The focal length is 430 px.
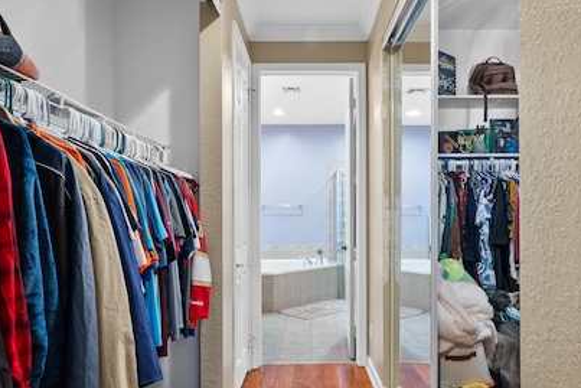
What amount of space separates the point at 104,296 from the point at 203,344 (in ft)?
4.08

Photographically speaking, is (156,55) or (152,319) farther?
(156,55)

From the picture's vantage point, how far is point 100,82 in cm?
232

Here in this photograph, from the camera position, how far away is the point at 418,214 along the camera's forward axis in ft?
7.22

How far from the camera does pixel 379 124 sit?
111 inches

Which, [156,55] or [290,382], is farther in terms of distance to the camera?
[290,382]

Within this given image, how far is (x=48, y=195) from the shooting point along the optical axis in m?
1.07

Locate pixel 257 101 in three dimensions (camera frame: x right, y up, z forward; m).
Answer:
(-0.25, 0.70, 3.31)

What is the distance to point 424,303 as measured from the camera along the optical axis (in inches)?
82.0

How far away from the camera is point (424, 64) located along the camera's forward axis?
2127 millimetres

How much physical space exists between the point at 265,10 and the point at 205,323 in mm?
2197

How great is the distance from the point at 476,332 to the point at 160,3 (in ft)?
8.06

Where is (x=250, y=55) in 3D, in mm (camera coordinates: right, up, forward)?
(-301, 1054, 3338)

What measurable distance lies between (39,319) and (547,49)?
3.96 feet

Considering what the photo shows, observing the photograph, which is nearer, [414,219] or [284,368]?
[414,219]

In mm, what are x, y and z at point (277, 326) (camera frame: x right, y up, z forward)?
(-133, -1448, 4590)

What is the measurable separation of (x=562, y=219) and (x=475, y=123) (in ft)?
7.10

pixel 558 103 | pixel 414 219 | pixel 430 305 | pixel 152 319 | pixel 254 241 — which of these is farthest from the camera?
pixel 254 241

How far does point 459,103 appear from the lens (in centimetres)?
278

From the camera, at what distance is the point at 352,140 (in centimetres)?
350

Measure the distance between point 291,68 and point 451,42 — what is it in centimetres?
121

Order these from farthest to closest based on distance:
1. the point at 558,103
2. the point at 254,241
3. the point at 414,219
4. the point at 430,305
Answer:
the point at 254,241
the point at 414,219
the point at 430,305
the point at 558,103

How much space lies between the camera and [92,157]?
1.32 m
